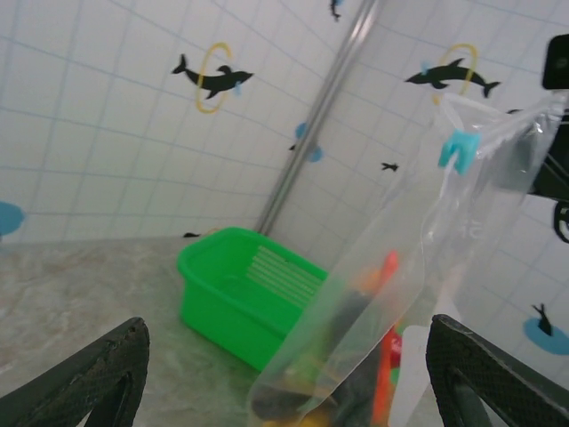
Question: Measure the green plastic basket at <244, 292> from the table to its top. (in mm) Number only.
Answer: 101

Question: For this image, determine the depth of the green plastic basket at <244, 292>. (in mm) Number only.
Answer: 668

